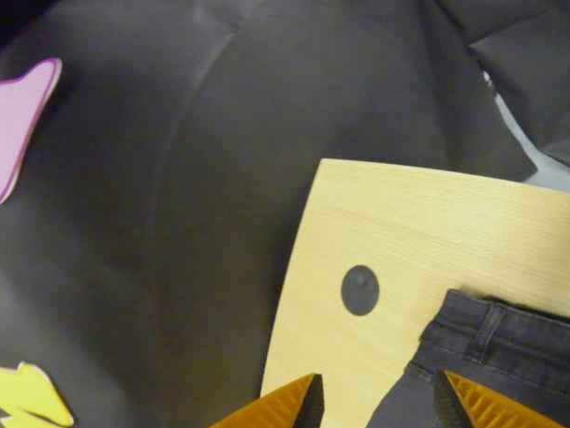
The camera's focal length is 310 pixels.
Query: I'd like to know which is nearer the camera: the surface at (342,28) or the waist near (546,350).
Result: the waist near (546,350)
